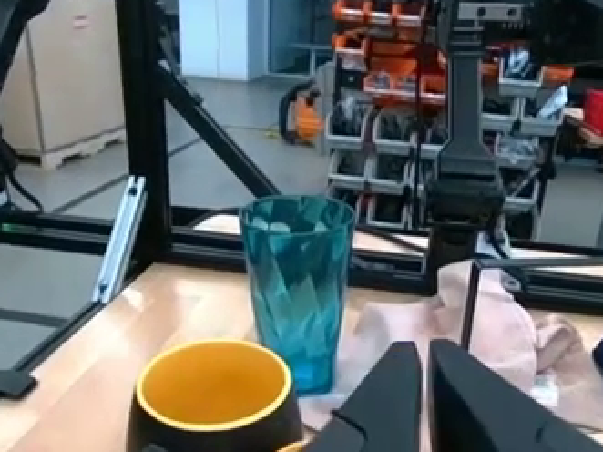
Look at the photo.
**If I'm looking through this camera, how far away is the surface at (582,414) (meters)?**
Estimated at 0.461 m.

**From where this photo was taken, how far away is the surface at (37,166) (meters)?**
Estimated at 3.825 m.

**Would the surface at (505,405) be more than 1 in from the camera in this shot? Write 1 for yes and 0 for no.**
1

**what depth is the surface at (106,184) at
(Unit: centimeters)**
It's about 361.8 cm away.

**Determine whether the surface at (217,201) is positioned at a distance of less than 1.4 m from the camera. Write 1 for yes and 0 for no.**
0

